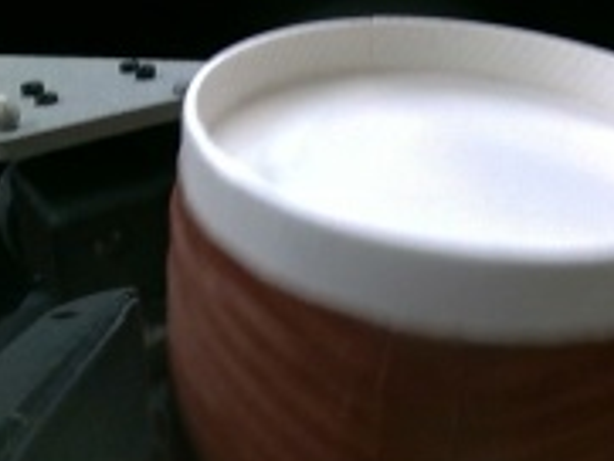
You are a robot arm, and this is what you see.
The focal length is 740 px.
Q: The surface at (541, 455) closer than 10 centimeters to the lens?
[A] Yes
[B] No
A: A
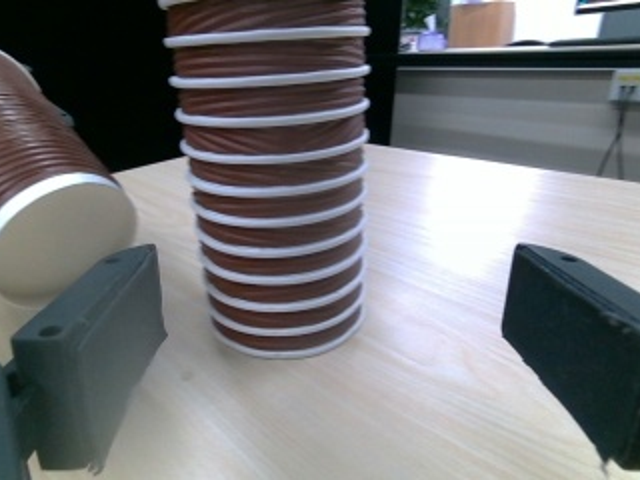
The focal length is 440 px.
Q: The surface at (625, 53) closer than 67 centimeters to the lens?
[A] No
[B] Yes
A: A
